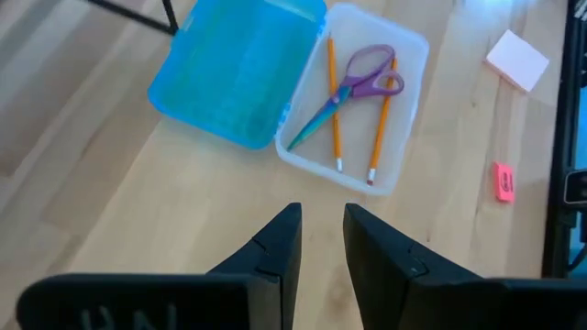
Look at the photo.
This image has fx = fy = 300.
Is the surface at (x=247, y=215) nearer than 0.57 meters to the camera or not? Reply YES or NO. YES.
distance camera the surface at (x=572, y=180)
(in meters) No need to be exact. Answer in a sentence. From the viewpoint of this photo, the surface at (x=572, y=180) is 0.36 meters away.
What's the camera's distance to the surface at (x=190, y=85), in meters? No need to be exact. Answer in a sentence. Seen from the camera, the surface at (x=190, y=85) lies at a depth of 0.34 meters.
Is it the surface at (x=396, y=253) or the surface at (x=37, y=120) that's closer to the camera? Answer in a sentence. In this photo, of the surface at (x=396, y=253) and the surface at (x=37, y=120), the one closer to the camera is the surface at (x=396, y=253).
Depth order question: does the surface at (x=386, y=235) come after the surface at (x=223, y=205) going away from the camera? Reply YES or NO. NO.
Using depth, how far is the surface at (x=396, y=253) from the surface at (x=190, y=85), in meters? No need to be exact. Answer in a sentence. The real-world distance between the surface at (x=396, y=253) and the surface at (x=190, y=85) is approximately 0.33 meters.
